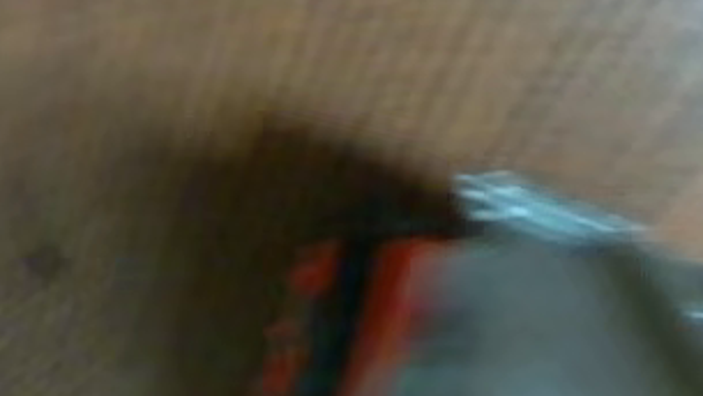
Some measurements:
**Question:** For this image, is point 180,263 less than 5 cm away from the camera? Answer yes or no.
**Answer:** no

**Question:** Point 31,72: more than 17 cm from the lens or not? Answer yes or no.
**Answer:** no

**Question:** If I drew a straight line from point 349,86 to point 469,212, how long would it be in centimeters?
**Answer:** approx. 2.3 cm

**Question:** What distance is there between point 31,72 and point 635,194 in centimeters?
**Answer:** approx. 7.9 cm

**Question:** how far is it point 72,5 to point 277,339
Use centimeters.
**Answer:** approx. 5.2 cm

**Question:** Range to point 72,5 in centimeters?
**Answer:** approx. 9.3 cm

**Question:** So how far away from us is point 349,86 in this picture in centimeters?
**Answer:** approx. 9.5 cm

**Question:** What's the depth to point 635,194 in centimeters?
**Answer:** approx. 9.8 cm

